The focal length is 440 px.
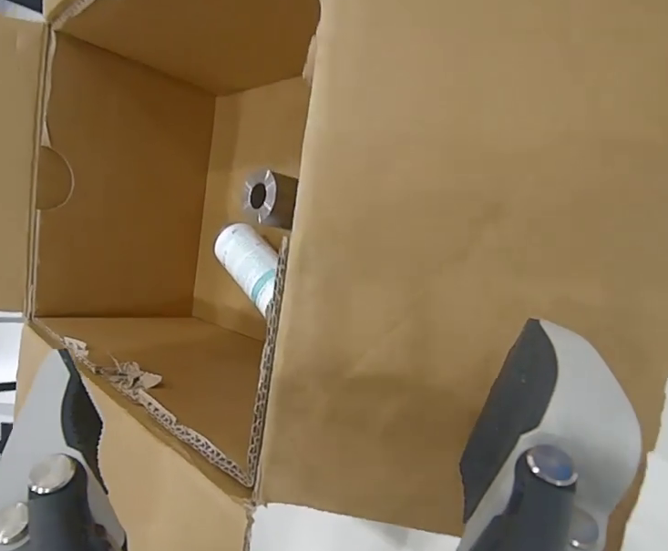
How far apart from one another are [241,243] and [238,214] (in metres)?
0.073

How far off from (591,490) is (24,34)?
1.410 feet

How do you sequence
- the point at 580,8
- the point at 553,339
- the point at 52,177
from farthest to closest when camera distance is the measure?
the point at 52,177 → the point at 580,8 → the point at 553,339

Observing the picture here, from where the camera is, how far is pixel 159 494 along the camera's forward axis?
0.177 metres

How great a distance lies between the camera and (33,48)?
1.063 feet

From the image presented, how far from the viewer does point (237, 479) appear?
0.524 feet

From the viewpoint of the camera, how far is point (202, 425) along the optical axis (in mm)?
200

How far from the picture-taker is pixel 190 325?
408 mm

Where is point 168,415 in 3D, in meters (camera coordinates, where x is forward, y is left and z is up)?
(0.205, 0.081, -0.069)

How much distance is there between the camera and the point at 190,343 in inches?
13.53

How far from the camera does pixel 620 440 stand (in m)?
0.079

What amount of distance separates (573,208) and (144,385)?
0.221 meters

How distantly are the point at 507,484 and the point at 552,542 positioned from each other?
0.011 m

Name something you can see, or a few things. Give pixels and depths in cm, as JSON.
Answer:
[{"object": "white bottle", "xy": [247, 263], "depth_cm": 33.5}, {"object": "metal cylinder", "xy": [270, 197], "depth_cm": 30.8}]

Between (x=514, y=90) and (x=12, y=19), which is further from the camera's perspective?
(x=12, y=19)

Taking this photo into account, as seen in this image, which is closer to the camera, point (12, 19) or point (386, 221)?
point (386, 221)

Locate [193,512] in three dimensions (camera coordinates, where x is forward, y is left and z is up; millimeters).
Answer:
(160, 54, -92)

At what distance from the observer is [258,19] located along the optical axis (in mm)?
281
